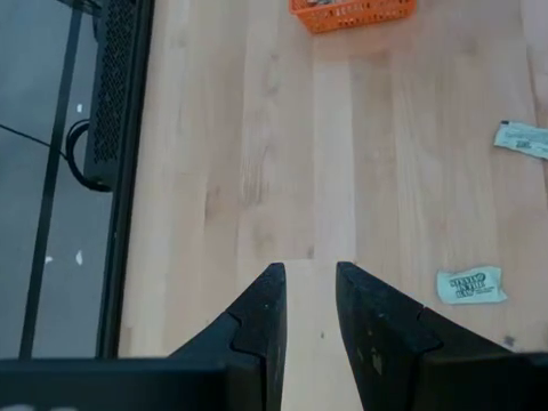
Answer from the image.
Operator: Scanning this image left to right, as in English, would you reach the pale green sachet @ [467, 287] after or before the centre?
Robot: after
Operator: If a wipe transition reveals the image starting from the right edge, is the gripper revealed after or before the pale green sachet @ [467, 287]?
Robot: after
